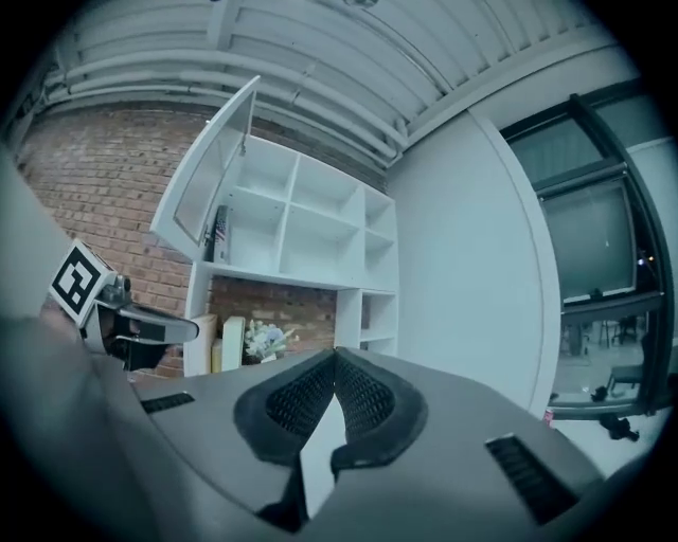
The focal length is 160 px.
1. Which one's further back, pixel (228, 140) or pixel (228, 203)?
[1] pixel (228, 203)
[2] pixel (228, 140)
[1]
2. Estimate the real-world distance between pixel (228, 203) and pixel (192, 236).
[1] 67.0 cm
[2] 7.5 cm
[3] 15.5 cm
[4] 32.3 cm
[4]
3. camera to pixel (192, 236) distance pls
[1] 35.5 cm
[2] 71.7 cm
[3] 292.3 cm
[4] 144.7 cm
[1]
4. the camera and pixel (397, 195) less than 350 cm apart?
[1] Yes
[2] No
[1]
5. How far does the camera sit from pixel (277, 253)?
[1] 57.9 cm
[2] 111.0 cm
[1]
6. distance camera pixel (451, 335)
[1] 217.4 cm
[2] 356.0 cm
[3] 81.1 cm
[4] 132.7 cm
[3]
